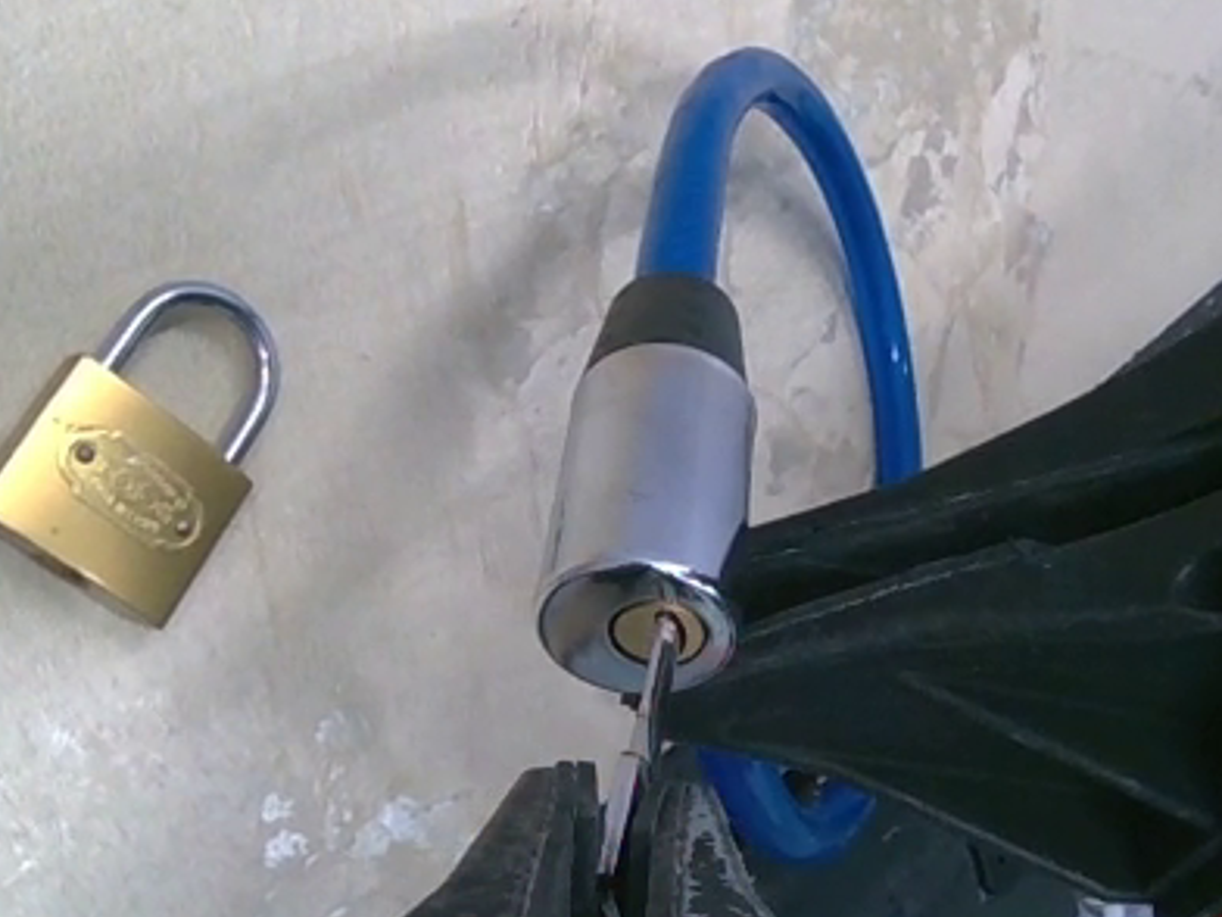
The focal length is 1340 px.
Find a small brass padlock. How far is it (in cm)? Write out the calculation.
Position in the image: (110, 491)
Endpoints: (57, 374), (241, 497)
Size in pixels = √((241 − 57)² + (497 − 374)²) = 221 px
Physical size ≈ 3.5 cm
Distance from the camera = focal length × physical size / size in pixels = 1340 × 3.5 / 221 = 21.2 cm
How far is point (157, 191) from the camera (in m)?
0.23
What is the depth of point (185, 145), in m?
0.24
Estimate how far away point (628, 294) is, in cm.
18.7
